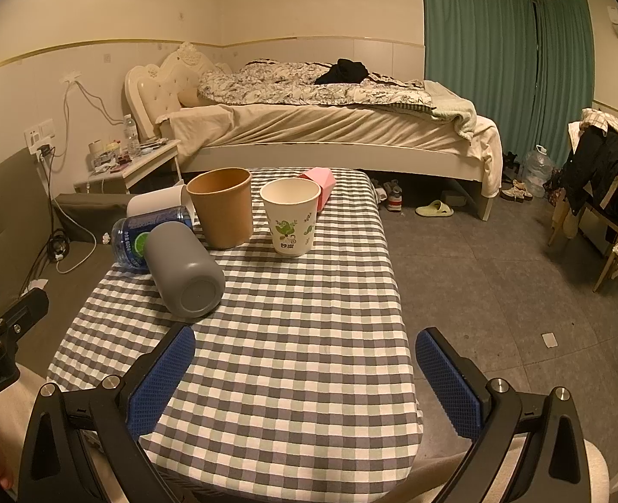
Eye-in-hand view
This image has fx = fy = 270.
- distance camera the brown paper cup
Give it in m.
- 0.309 m.
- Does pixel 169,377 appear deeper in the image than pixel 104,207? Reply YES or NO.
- NO.
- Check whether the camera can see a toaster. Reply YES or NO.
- NO.
